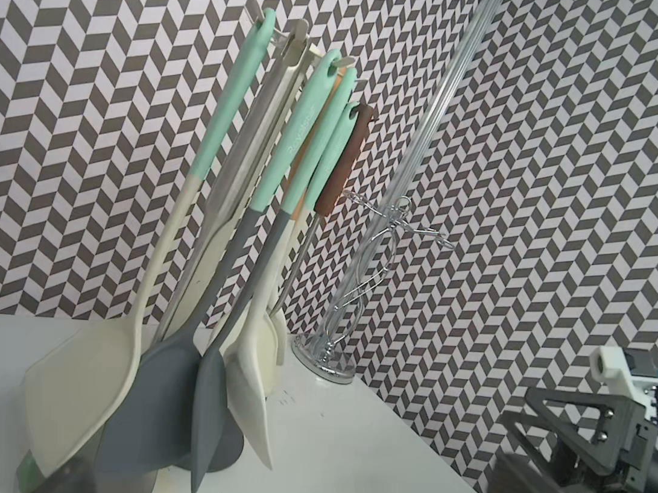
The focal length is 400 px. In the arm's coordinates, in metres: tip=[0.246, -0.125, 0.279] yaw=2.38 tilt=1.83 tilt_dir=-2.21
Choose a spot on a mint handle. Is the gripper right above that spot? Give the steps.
Mint handle: at (298, 136)
Where the gripper would land: below the picture
Offset right in the picture ≈ -0.016 m
Offset up in the picture ≈ 0.205 m
Picture right, in the arm's axes = (cos(yaw), sin(yaw)) = (cos(2.38), sin(2.38)) = (-0.724, 0.690)
Picture up, in the arm's axes = (-sin(yaw), cos(yaw)) = (-0.690, -0.724)
Move = offset right * picture right + offset up * picture up = -0.016 * (-0.724, 0.690) + 0.205 * (-0.690, -0.724) = (-0.130, -0.159) m
New position = tip + move = (0.246, -0.125) + (-0.130, -0.159) = (0.116, -0.284) m
Distance to move = sqrt((-0.130)^2 + (-0.159)^2) = 0.205 m
Lined up (within 0.02 m)? 0.205 >= 0.02, so no
